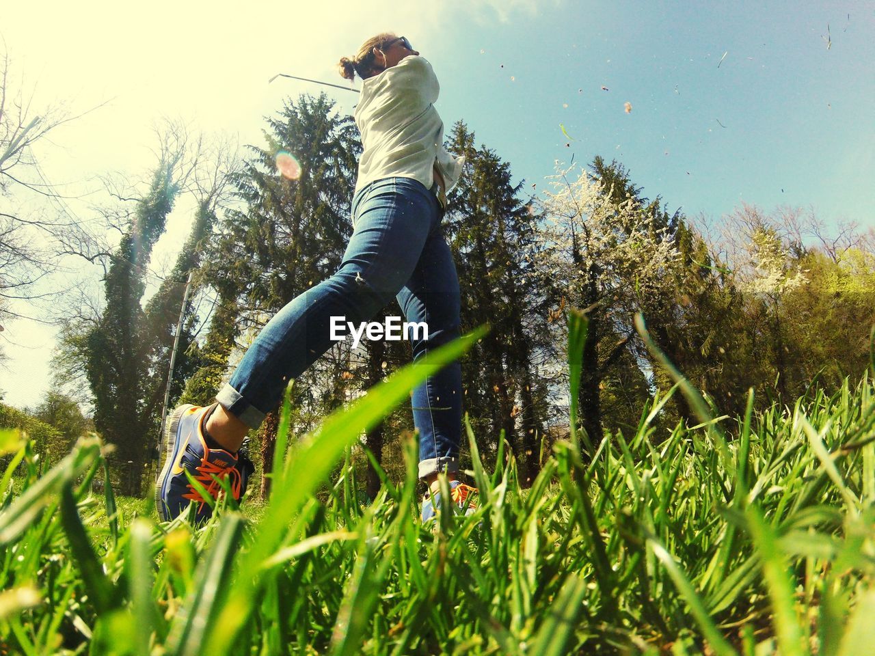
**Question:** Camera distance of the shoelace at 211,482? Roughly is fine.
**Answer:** 4 ft

